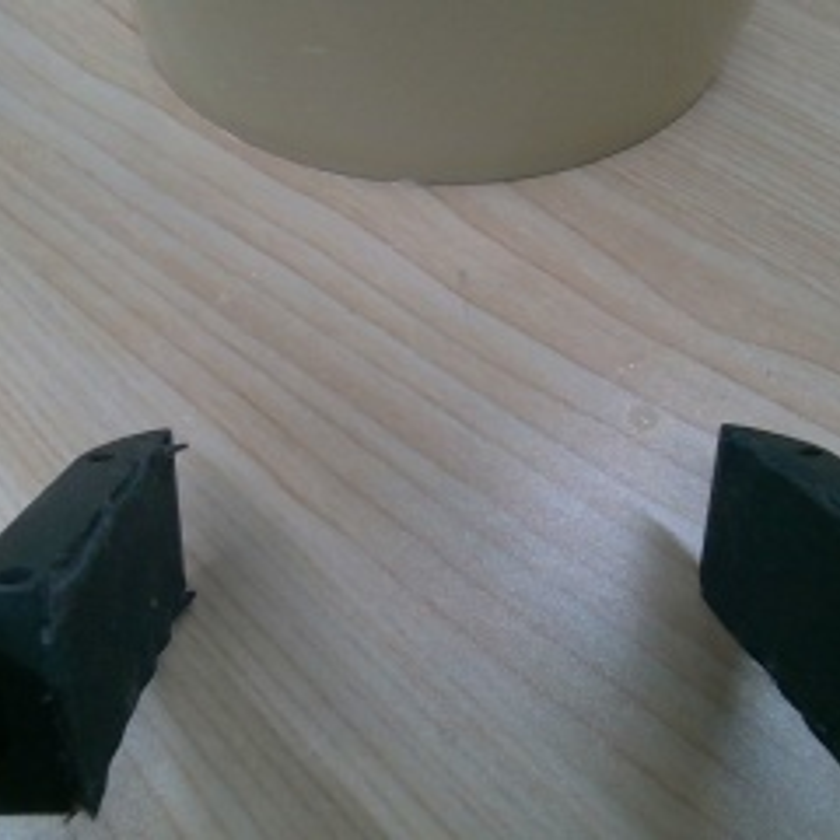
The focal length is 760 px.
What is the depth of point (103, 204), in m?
0.140
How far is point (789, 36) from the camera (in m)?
0.163
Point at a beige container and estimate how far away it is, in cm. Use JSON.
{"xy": [446, 92], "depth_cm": 12.5}
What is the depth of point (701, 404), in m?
0.118
